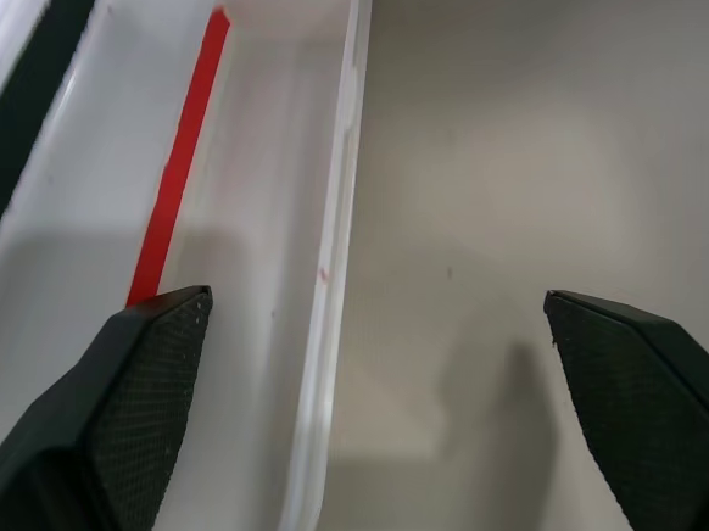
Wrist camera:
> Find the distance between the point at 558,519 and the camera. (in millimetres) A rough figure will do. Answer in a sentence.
The point at 558,519 has a depth from the camera of 94mm.
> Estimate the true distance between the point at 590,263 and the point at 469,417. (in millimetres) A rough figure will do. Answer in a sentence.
The distance separating the point at 590,263 and the point at 469,417 is roughly 48mm.
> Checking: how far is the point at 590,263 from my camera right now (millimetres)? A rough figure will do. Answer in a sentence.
The image puts the point at 590,263 at a depth of 117mm.
